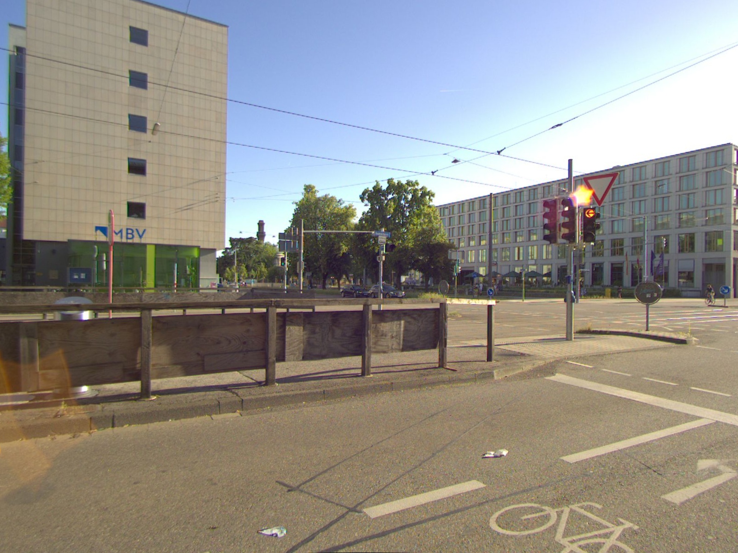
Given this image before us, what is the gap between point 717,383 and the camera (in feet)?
22.6

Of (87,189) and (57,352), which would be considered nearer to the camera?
(57,352)

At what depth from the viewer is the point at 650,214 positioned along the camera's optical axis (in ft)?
262

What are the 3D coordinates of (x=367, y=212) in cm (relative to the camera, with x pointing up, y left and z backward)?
(969, 21, -7168)

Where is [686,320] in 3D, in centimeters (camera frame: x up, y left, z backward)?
(-163, -1232, -1775)

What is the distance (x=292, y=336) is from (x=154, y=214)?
114ft

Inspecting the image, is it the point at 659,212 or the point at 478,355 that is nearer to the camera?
the point at 478,355

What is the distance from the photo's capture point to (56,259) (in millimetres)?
33146

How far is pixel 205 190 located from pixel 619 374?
1445 inches

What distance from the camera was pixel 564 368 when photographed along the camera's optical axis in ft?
25.2

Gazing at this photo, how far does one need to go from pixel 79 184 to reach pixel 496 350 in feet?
116

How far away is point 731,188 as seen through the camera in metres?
72.1

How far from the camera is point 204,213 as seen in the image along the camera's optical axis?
3818 cm

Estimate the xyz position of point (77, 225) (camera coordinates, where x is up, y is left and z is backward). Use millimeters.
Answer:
(3625, 21664, -33543)

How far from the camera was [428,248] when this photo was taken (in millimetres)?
60879

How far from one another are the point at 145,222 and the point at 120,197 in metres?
2.46

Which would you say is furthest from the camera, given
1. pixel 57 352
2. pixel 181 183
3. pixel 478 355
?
pixel 181 183

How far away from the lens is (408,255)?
61765 millimetres

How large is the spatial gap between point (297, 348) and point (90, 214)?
34.8m

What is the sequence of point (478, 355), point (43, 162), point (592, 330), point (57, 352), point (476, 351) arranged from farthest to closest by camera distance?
point (43, 162) > point (592, 330) > point (476, 351) > point (478, 355) > point (57, 352)

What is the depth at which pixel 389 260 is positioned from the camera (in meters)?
67.0

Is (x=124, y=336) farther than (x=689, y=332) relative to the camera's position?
No

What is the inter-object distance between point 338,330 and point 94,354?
115 inches
